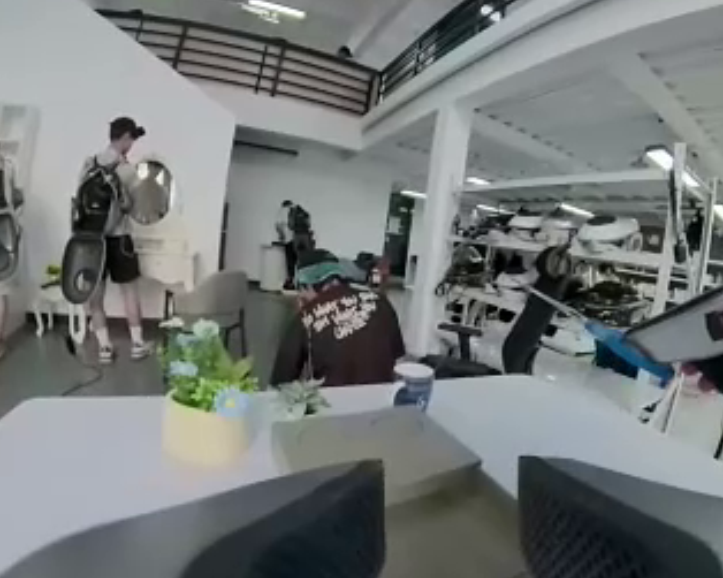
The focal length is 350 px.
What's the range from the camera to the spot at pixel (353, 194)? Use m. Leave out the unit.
6.12

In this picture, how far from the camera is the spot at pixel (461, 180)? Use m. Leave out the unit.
2.95

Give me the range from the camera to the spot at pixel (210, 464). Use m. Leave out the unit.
0.45

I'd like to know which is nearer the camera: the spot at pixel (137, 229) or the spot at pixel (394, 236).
spot at pixel (137, 229)

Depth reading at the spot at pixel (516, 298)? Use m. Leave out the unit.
2.27

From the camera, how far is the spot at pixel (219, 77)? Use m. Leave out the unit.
4.31

